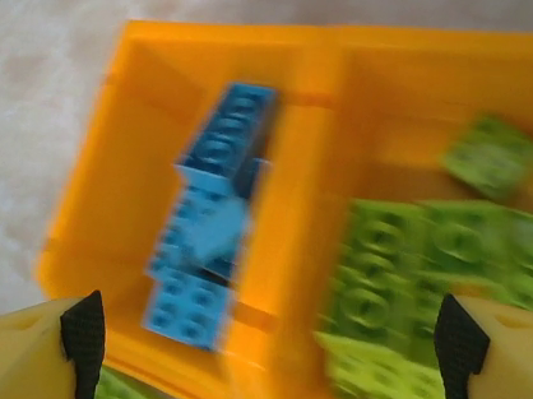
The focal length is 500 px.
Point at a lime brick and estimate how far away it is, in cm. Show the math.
Location: (492, 158)
Opposite edges: (462, 137), (525, 179)
Size in the image = sqrt((525 - 462)**2 + (179 - 137)**2) = 76 px
Real size ~ 3.3 cm
Depth = focal length * real size / size in the image = 500 * 3.3 / 76 = 21.7 cm
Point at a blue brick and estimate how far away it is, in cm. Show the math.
Location: (186, 306)
Opposite edges: (177, 339), (198, 276)
Size in the image = sqrt((198 - 177)**2 + (339 - 276)**2) = 66 px
Real size ~ 3.1 cm
Depth = focal length * real size / size in the image = 500 * 3.1 / 66 = 23.5 cm
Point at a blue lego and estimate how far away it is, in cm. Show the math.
Location: (209, 239)
Opposite edges: (206, 217), (230, 252)
Size in the image = sqrt((230 - 206)**2 + (252 - 217)**2) = 42 px
Real size ~ 2.1 cm
Depth = focal length * real size / size in the image = 500 * 2.1 / 42 = 25.0 cm
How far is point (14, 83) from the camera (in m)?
0.430
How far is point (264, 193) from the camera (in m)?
0.204
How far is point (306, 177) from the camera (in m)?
0.198
